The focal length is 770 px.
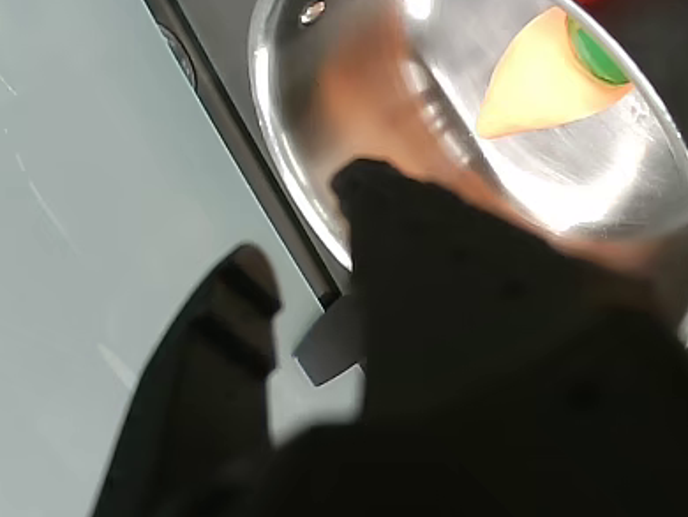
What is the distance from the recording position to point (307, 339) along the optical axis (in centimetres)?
61.1

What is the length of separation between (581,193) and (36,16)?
1.243ft

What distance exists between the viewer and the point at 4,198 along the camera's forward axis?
47.0 centimetres

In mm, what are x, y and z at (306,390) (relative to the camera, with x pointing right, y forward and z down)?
(-32, 621, 108)

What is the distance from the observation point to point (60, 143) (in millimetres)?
494

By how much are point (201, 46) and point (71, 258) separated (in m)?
0.19

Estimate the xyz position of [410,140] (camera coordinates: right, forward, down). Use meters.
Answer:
(0.033, 0.388, -0.061)

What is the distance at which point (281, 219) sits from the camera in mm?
597

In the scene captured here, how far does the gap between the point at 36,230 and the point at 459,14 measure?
1.033 ft

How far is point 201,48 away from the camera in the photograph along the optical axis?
0.56 metres

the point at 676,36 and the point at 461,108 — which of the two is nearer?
the point at 676,36

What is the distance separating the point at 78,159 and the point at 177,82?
0.10 meters

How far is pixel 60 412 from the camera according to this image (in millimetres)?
501

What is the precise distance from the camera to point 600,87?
27.9 cm

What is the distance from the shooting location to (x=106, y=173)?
51.4 cm

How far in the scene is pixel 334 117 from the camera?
1.204 ft

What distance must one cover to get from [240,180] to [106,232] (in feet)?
0.38

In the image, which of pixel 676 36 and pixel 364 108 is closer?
pixel 676 36

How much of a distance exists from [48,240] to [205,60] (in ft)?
0.59

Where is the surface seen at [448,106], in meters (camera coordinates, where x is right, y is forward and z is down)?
(0.053, 0.387, -0.079)

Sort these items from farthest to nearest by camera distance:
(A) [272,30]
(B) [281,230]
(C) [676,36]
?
(B) [281,230] → (A) [272,30] → (C) [676,36]

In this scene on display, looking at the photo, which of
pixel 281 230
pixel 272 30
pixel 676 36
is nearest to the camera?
pixel 676 36

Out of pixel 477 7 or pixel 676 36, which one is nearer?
pixel 676 36
